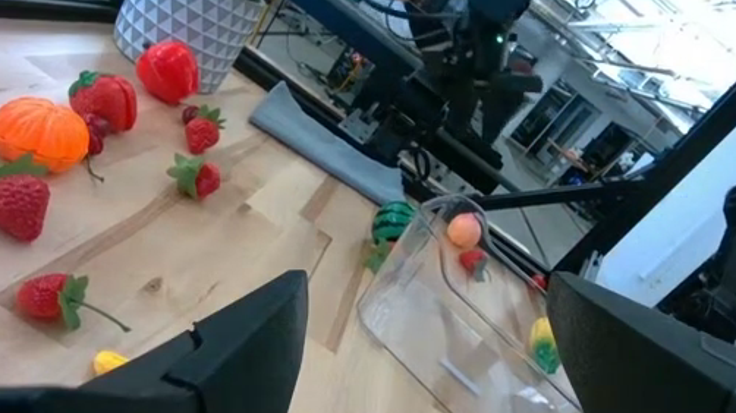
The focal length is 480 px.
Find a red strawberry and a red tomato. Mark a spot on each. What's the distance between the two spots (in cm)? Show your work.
Red strawberry: at (195, 173), depth ≈ 32.9 cm
Red tomato: at (166, 66), depth ≈ 40.4 cm
Difference across the image ≈ 11.2 cm
Depth difference = 40.4 - 32.9 = 7.5 cm
Total distance = √(difference across the image² + depth difference²) = √(11.2² + 7.5²) = 13.5 cm
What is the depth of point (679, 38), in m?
3.846
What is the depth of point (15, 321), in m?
0.197
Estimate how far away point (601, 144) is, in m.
3.746
